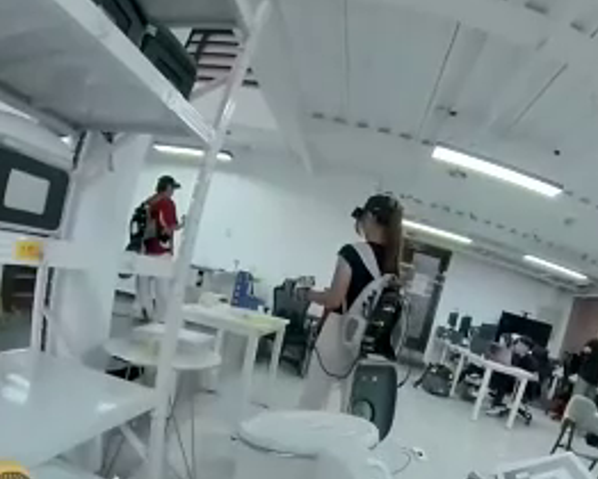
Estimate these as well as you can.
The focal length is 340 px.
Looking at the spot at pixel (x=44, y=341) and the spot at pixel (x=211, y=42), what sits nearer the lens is the spot at pixel (x=44, y=341).
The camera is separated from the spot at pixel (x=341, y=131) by 3.9 meters.
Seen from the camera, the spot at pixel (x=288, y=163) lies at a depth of 4.9 meters.
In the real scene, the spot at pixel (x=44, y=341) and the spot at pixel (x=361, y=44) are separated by 2.7 meters, point to point.
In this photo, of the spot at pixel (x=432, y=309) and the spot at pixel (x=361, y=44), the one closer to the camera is the spot at pixel (x=361, y=44).
